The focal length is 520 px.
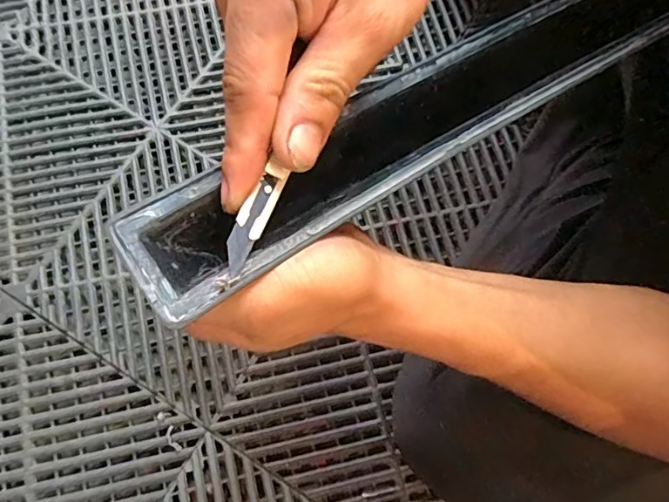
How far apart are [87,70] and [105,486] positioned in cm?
39.9

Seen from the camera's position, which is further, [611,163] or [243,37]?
[611,163]

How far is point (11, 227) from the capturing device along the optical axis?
44.1 cm

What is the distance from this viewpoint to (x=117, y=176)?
472 mm

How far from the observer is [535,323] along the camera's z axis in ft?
0.808

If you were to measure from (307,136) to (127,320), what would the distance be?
1.022 ft

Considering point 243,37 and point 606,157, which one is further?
point 606,157

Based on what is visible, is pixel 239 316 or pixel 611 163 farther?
pixel 611 163

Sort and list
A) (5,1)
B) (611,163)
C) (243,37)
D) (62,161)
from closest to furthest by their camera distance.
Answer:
(243,37) → (611,163) → (62,161) → (5,1)

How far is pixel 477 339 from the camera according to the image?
0.784 feet

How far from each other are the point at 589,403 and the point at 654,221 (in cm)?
16.2

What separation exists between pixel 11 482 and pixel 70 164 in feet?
0.907

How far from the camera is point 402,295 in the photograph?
0.737 feet

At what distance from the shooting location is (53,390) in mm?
408

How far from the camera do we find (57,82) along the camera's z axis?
0.497m

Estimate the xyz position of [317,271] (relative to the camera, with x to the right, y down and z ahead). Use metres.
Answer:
(-0.007, 0.008, 0.199)

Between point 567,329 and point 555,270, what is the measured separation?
12.4 centimetres

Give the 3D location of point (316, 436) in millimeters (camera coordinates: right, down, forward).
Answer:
(-16, 151, 421)

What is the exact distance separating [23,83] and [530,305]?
1.637ft

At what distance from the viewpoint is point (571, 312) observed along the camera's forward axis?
256mm

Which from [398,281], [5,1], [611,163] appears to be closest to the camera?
[398,281]

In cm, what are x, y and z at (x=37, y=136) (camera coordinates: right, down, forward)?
(-28.4, -10.9, 47.7)

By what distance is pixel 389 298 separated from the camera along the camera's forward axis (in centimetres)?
22.2
